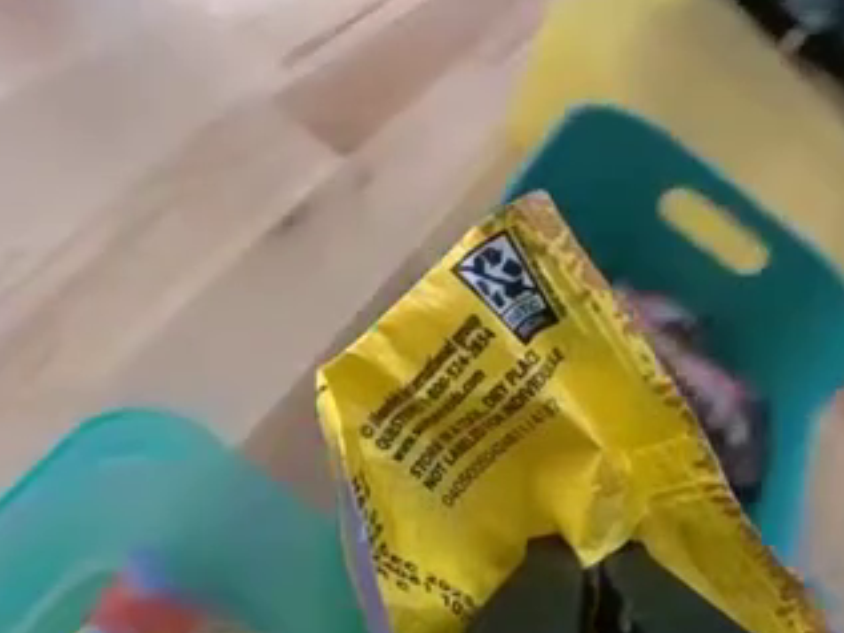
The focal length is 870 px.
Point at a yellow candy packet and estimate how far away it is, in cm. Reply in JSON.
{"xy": [501, 413], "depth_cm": 11.1}
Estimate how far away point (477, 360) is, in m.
0.112
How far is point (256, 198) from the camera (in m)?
0.317
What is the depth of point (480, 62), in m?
0.420
